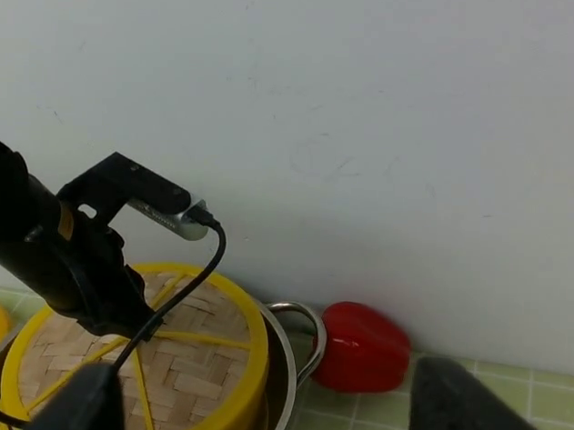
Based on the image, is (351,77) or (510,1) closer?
(510,1)

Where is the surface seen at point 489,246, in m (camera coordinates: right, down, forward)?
(0.168, 0.026, 0.698)

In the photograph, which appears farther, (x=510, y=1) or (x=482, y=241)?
(x=482, y=241)

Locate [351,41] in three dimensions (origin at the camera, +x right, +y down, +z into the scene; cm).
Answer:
(4.8, -13.0, 61.7)

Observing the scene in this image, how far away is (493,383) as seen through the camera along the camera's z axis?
0.758m

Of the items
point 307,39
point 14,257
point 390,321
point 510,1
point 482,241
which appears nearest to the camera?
point 14,257

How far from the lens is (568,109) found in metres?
0.606

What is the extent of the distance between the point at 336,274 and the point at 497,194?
0.170 meters

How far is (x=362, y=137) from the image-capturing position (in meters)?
0.666

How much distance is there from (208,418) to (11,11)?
1.225 ft

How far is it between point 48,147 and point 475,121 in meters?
0.388

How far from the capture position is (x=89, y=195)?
1.892 ft

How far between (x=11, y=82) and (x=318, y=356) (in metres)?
0.366

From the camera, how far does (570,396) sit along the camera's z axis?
29.02 inches

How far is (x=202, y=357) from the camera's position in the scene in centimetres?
67.6

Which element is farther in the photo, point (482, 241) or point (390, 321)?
point (390, 321)

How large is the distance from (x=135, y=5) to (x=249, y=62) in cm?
10.2

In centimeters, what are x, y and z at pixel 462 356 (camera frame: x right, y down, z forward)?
(16.2, 13.2, 78.1)

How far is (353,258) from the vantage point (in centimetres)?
74.5

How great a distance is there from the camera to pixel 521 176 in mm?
650

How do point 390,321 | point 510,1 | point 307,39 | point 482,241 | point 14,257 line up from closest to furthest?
point 14,257, point 510,1, point 307,39, point 482,241, point 390,321

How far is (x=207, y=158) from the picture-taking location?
2.366 feet

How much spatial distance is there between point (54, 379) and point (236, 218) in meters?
0.214
